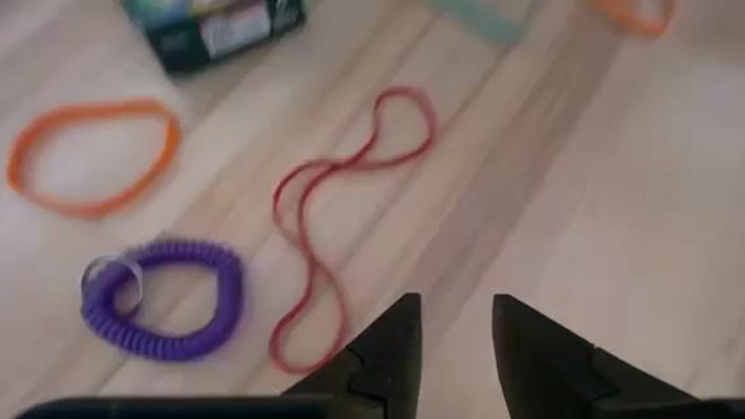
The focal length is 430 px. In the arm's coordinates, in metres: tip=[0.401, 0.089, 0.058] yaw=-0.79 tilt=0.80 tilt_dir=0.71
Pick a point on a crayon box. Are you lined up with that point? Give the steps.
Crayon box: pixel (213, 27)
Going straight down, the gripper lands at: (437, 359)
Offset right in the picture ≈ -0.097 m
Offset up in the picture ≈ 0.132 m
Picture right, in the arm's axes = (cos(yaw), sin(yaw)) = (cos(-0.79), sin(-0.79)) = (0.704, -0.710)
Picture up, in the arm's axes = (-sin(yaw), cos(yaw)) = (0.710, 0.704)
Move = offset right * picture right + offset up * picture up = -0.097 * (0.704, -0.710) + 0.132 * (0.710, 0.704) = (0.025, 0.162) m
Goal = tip + move = (0.401, 0.089) + (0.025, 0.162) = (0.426, 0.251) m
Distance to move = sqrt(0.025^2 + 0.162^2) = 0.164 m
Lined up (within 0.02 m)? 0.164 >= 0.02, so no
